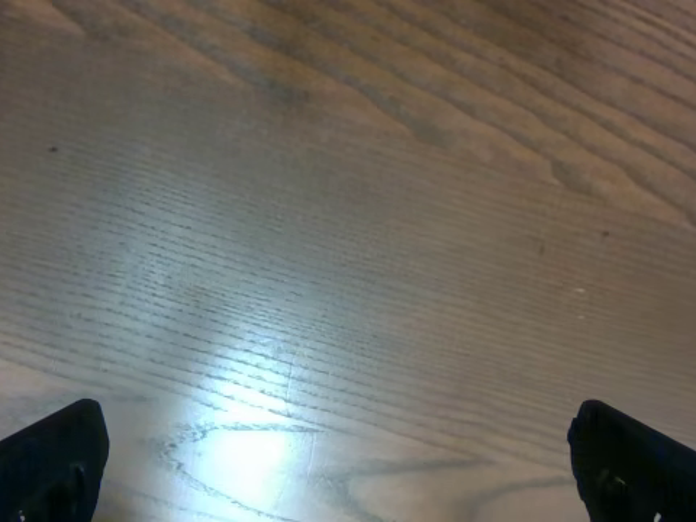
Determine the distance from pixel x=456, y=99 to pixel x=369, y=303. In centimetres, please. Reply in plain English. About 11.9cm.
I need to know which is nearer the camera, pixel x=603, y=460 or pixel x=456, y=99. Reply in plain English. It looks like pixel x=603, y=460 is nearer.
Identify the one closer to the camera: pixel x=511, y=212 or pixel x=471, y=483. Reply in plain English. Should be pixel x=511, y=212.
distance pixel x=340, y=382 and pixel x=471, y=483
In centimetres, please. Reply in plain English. About 12.3cm, straight-line.
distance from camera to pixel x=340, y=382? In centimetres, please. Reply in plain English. I'd estimate 28.3cm.
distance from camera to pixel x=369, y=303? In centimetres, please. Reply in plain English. I'd estimate 27.0cm.
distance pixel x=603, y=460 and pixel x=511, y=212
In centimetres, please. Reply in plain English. I get 19.4cm.
